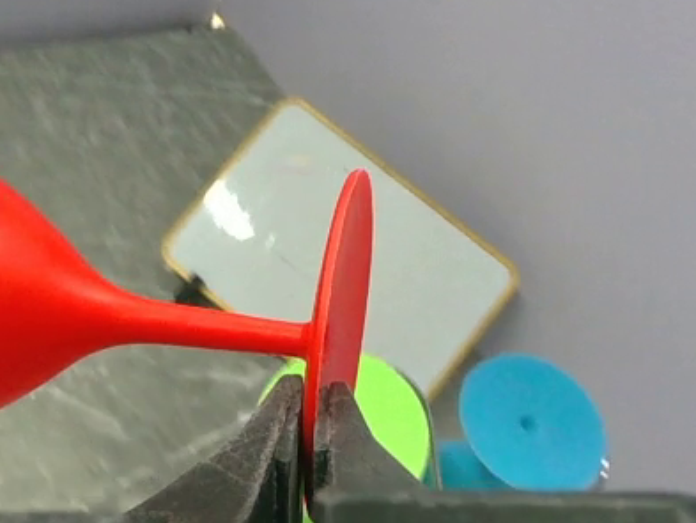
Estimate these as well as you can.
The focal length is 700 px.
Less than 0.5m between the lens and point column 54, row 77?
no
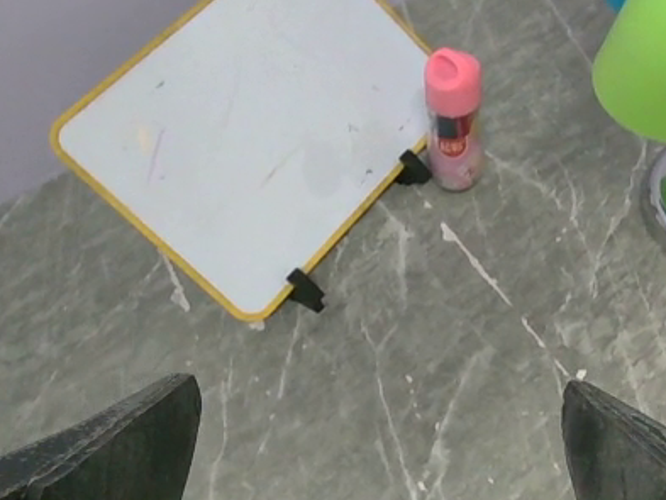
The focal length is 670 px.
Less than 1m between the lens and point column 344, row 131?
yes
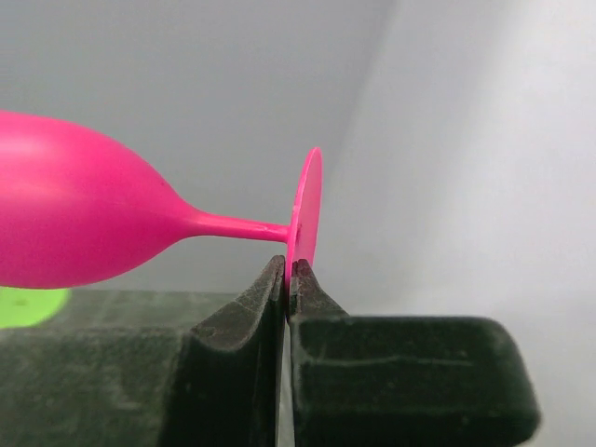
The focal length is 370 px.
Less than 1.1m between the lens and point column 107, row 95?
yes
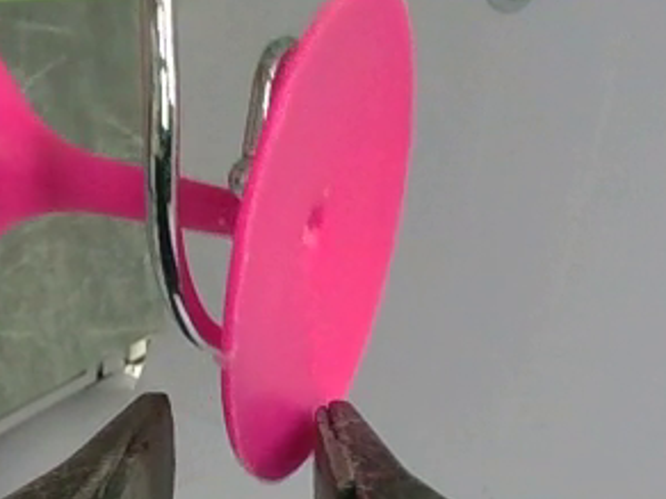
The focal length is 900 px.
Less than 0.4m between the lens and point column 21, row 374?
no
